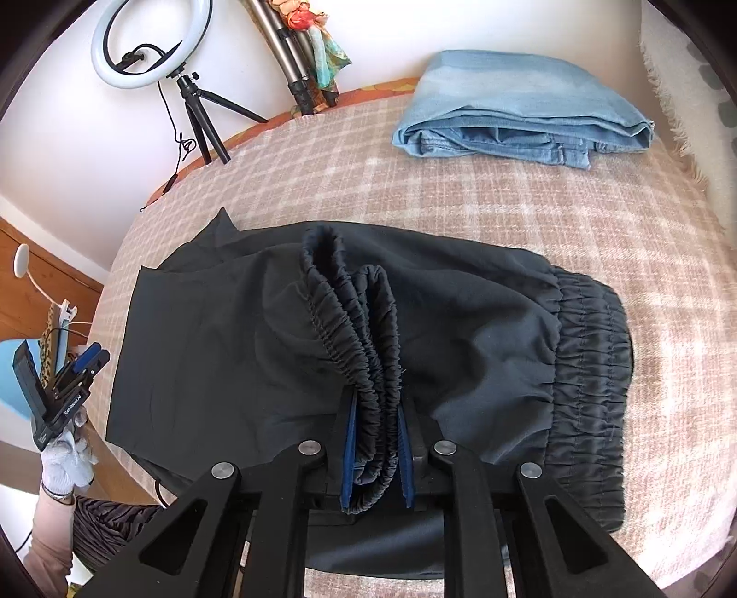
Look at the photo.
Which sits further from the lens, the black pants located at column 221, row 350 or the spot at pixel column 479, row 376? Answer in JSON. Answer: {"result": "black pants located at column 221, row 350"}
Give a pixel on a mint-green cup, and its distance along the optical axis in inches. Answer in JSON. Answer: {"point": null, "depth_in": null}
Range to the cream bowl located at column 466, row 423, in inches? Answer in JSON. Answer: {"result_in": null}
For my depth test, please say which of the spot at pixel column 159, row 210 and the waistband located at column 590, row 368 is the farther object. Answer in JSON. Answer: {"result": "spot at pixel column 159, row 210"}
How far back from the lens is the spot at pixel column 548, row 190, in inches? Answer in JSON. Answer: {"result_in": 7.5}
